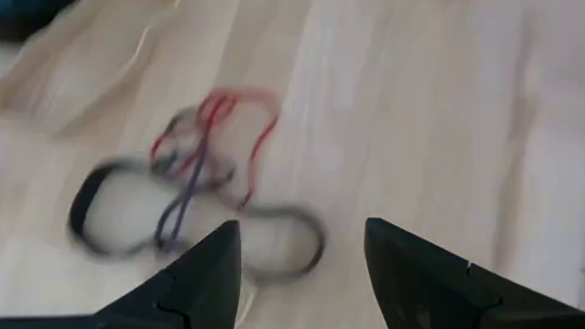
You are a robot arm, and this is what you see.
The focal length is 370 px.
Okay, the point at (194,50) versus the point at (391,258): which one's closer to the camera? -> The point at (391,258)
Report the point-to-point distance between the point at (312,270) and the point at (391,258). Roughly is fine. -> 13 cm
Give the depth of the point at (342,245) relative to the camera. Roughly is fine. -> 22 cm
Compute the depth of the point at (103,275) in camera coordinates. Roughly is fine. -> 21 cm
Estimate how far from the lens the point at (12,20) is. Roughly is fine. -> 23 cm
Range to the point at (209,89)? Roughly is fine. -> 24 cm
